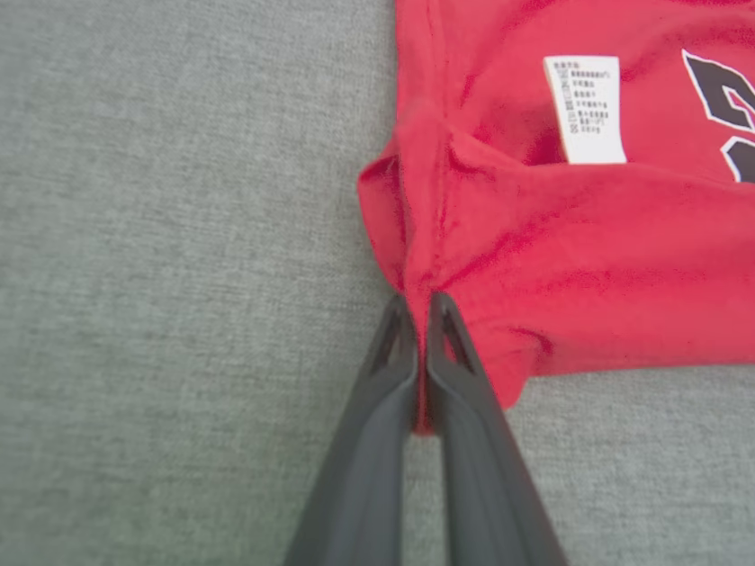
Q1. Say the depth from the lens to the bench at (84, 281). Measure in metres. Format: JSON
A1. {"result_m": 0.10}

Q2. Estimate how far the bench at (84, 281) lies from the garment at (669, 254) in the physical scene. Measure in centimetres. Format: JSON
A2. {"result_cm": 16}

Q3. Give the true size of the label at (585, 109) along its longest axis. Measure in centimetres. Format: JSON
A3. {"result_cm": 4}

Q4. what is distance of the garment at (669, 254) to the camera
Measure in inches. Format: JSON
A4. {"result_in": 6}

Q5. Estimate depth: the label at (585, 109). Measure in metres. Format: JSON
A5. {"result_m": 0.14}

